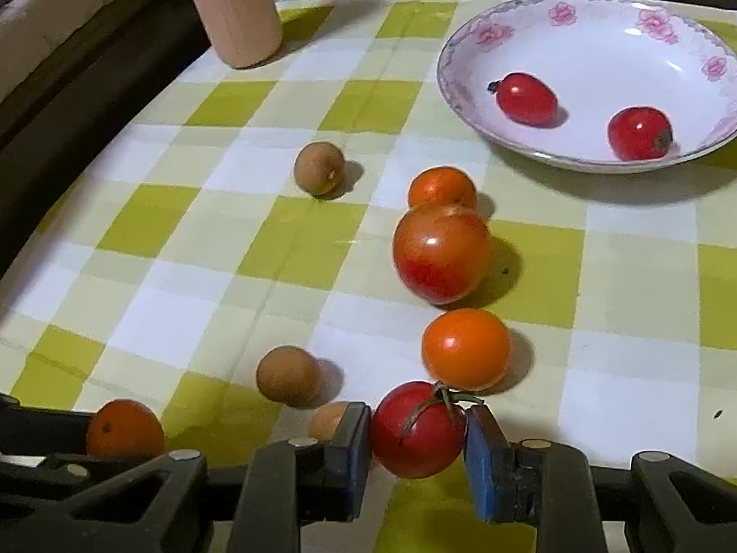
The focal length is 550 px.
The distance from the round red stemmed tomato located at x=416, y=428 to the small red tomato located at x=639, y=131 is 18.8 centimetres.
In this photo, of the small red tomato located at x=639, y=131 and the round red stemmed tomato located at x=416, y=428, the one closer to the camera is the round red stemmed tomato.
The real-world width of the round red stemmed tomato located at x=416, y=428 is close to 2.4 centimetres.
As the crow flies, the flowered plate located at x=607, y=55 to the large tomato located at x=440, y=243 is 20.5 centimetres.
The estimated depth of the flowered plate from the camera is 31.9 centimetres.
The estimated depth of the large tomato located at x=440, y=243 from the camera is 21.8 centimetres.
